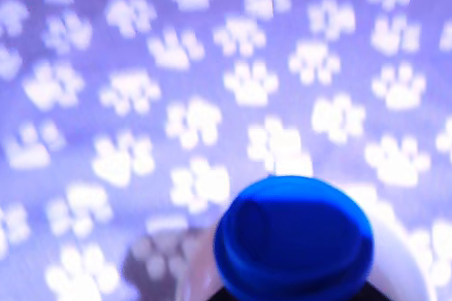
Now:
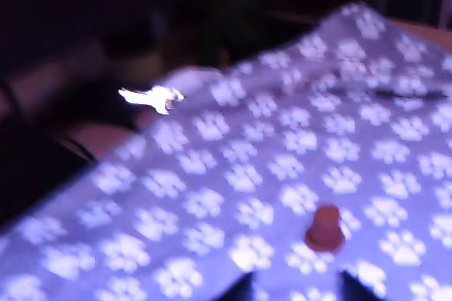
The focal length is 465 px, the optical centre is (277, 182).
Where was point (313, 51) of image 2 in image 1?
out of view
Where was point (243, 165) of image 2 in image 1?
out of view
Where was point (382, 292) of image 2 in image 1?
[211, 136]
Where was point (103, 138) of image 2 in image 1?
out of view
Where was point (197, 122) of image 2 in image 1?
out of view
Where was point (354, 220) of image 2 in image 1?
[196, 44]
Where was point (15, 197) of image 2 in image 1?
out of view
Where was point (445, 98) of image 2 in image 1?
out of view
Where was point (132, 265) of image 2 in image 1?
out of view
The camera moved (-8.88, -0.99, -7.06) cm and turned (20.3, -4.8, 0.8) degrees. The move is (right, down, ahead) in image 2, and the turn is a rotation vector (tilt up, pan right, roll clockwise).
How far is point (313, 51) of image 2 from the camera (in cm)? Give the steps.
Same point in image 1: out of view, so can't triangulate
Estimated depth: about 54.1 cm
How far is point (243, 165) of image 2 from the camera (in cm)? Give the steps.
Same point in image 1: out of view, so can't triangulate
Estimated depth: about 43.9 cm
